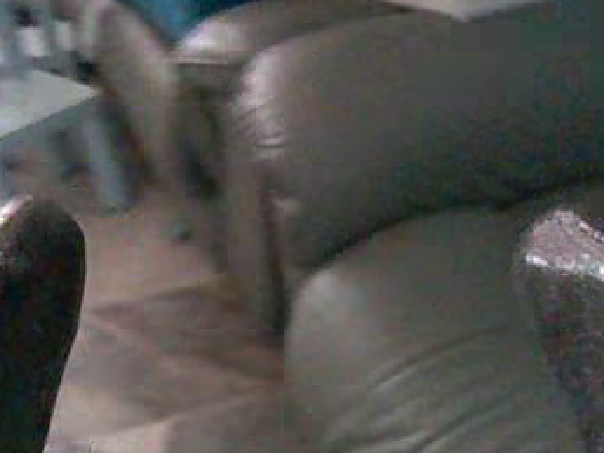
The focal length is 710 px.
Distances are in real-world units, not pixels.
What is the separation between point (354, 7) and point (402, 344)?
0.475 metres

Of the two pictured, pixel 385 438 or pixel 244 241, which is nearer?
pixel 385 438

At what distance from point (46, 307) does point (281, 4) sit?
87.2 cm

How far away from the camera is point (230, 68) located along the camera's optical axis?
2.776ft

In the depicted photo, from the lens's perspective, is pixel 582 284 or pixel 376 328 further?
pixel 376 328

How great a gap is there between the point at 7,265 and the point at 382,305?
56.8cm

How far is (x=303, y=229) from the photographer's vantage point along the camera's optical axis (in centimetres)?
68.3

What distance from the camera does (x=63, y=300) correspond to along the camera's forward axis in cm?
9.1

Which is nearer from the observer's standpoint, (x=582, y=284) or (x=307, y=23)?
(x=582, y=284)

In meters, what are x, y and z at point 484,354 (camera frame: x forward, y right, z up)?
(0.579, 0.144, -0.101)

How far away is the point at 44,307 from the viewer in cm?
8.3

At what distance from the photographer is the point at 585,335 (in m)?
0.086

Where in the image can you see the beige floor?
(169, 363)

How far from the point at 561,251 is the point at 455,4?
2.486 feet

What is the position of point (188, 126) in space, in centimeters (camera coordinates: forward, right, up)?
(103.3, -16.7, 14.7)

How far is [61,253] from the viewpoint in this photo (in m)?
0.090

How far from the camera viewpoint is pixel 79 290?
0.101 m

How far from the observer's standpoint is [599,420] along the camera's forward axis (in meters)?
0.087
